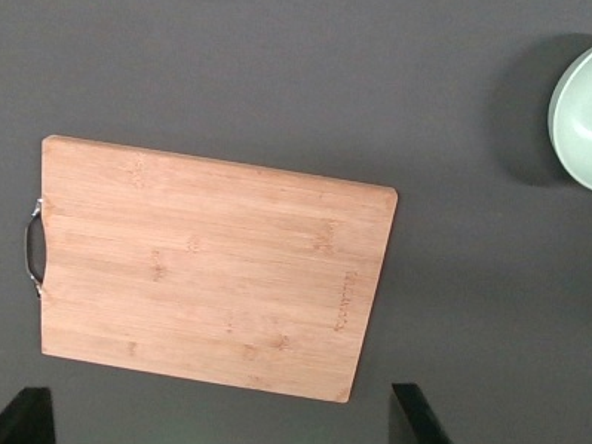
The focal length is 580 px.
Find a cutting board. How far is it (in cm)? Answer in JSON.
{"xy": [217, 272], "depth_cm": 56.3}
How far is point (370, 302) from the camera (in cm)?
56.5
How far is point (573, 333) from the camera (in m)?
0.577
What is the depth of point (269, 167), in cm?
53.6
